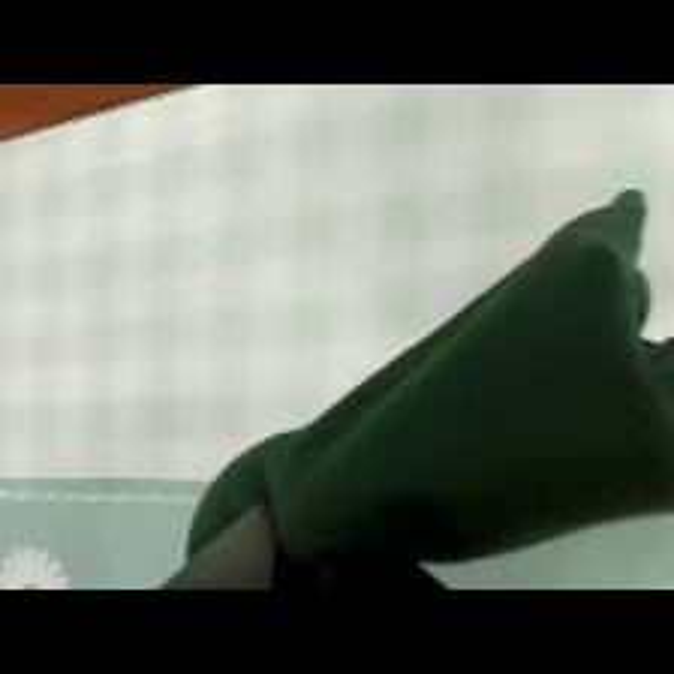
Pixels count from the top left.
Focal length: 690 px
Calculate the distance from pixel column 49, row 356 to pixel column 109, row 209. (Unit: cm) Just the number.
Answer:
17.3
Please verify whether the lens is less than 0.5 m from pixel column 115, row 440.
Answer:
nope
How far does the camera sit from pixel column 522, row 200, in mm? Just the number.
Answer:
518
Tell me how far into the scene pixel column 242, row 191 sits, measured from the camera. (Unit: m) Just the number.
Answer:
0.640
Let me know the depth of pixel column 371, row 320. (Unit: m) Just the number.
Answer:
0.573
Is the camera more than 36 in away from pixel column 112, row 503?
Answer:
nope
